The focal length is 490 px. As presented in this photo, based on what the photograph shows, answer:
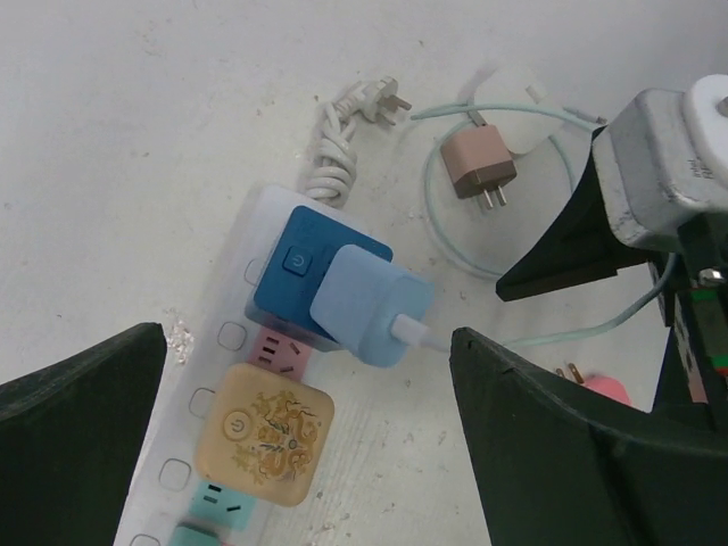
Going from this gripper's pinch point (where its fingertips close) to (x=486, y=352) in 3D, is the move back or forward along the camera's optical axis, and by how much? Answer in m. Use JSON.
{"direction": "back", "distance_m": 0.028}

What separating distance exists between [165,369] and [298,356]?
87mm

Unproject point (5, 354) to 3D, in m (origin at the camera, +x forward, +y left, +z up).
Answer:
(0.278, 0.217, -0.049)

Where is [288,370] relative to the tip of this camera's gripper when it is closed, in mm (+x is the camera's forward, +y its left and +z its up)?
(148, 28, -40)

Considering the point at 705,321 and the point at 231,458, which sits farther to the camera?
the point at 231,458

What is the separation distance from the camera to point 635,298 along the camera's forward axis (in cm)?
41.4

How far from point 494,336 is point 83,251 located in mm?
291

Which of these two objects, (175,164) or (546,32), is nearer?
(175,164)

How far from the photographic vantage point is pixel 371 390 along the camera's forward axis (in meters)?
0.338

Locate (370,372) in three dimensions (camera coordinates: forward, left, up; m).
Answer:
(0.340, -0.004, -0.069)

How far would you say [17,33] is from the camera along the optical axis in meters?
0.317

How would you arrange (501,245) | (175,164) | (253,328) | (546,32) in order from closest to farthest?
(253,328) → (175,164) → (501,245) → (546,32)

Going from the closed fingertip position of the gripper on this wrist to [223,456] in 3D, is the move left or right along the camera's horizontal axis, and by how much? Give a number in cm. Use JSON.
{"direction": "left", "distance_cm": 4.7}

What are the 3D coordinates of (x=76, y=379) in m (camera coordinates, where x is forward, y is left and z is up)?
(0.093, 0.057, -0.021)

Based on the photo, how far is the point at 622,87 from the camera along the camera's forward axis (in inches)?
18.04

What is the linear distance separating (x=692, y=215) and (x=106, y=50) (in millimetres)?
362

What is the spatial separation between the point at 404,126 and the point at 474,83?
0.078 meters

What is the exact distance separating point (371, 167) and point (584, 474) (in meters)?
0.318

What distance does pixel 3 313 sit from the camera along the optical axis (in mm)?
282

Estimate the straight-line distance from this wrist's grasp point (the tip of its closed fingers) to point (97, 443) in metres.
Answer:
0.064

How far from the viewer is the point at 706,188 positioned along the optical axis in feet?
0.423

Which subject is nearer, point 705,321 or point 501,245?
point 705,321

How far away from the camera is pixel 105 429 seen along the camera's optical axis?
0.106 metres

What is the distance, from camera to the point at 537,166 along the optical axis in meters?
0.415

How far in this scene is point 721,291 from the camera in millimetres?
171

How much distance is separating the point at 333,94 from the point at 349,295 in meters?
0.217

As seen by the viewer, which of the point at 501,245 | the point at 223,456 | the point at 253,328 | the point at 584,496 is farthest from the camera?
the point at 501,245
